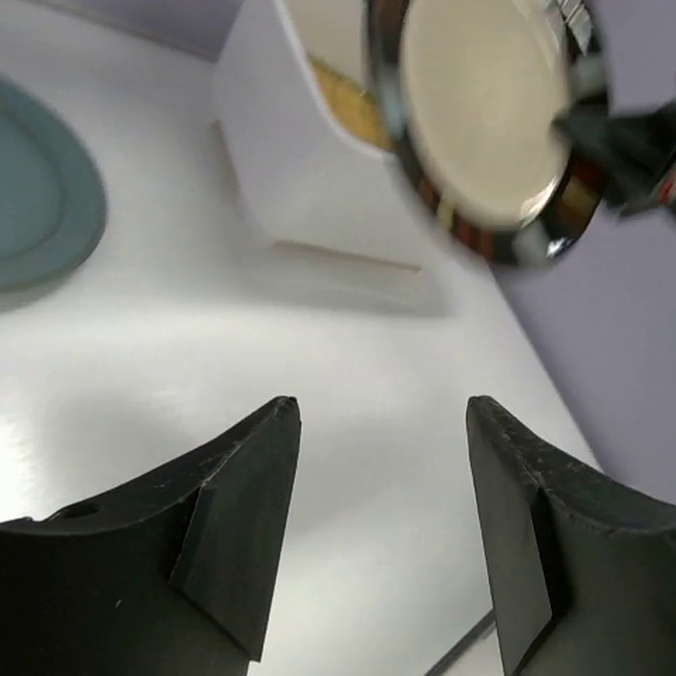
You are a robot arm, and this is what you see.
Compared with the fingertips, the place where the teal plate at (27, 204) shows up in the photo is higher.
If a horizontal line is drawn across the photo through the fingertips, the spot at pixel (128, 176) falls above it.
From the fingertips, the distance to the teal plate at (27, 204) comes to 0.383m.
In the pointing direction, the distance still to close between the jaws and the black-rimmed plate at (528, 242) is 0.188m.
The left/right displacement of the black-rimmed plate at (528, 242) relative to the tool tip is 0.086m to the right.
